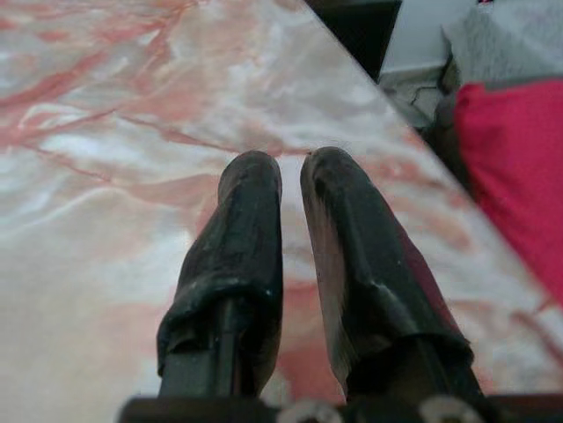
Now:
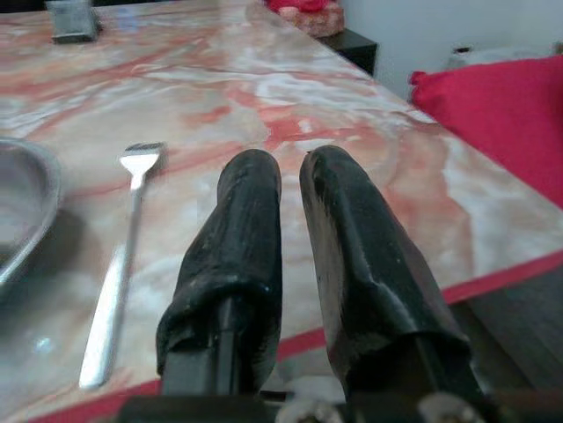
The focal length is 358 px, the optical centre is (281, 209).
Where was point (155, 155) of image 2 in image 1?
out of view
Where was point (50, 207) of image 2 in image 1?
out of view
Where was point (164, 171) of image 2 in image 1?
out of view
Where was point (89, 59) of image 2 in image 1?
out of view
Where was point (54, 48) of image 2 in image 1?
out of view
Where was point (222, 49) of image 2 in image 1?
[190, 68]
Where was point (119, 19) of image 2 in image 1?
out of view
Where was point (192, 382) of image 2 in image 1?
on the gripper
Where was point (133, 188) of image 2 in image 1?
out of view
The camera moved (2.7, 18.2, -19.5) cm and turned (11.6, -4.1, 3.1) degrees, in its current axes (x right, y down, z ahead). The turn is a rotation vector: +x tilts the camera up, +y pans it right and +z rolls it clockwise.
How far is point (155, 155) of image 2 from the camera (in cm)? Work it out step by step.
Match in image 1: out of view, so can't triangulate
Depth ~ 27.7 cm
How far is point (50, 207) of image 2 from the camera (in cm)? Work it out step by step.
Match in image 1: out of view, so can't triangulate
Depth ~ 19.2 cm
